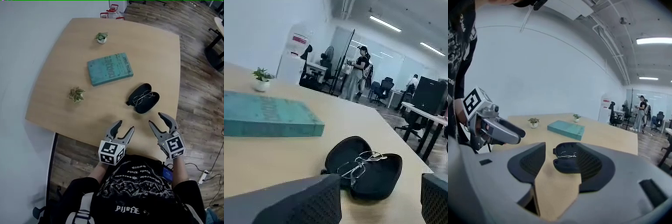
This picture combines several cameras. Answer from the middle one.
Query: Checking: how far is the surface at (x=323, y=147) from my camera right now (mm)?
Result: 374 millimeters.
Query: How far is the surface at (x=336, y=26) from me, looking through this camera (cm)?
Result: 503.3 centimeters.
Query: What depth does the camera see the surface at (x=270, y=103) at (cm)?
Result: 43.2 centimeters.
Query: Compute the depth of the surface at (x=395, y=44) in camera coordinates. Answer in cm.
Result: 467.1 centimeters.
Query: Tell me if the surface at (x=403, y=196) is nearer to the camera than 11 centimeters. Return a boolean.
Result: False
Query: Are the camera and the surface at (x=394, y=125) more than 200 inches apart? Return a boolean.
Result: False
